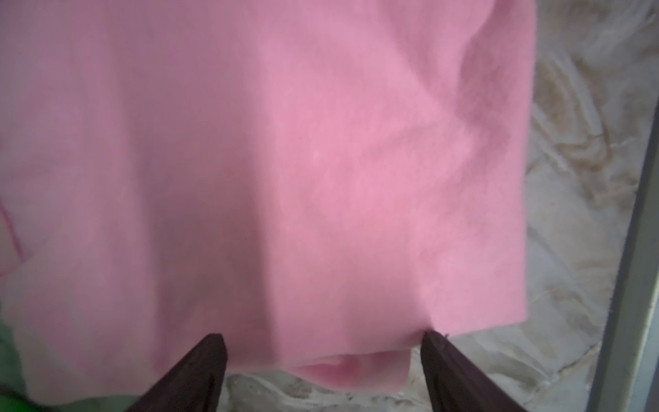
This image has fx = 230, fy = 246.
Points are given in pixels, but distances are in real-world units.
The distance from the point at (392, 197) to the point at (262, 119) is 56 mm.
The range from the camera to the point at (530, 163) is 98 mm.
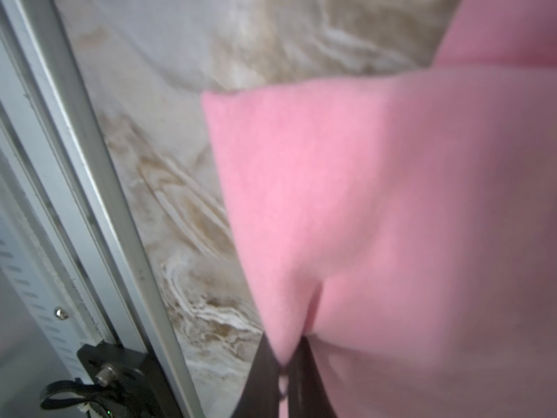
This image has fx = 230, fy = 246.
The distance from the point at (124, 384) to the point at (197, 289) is 119 mm.
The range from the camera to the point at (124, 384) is 171 mm.
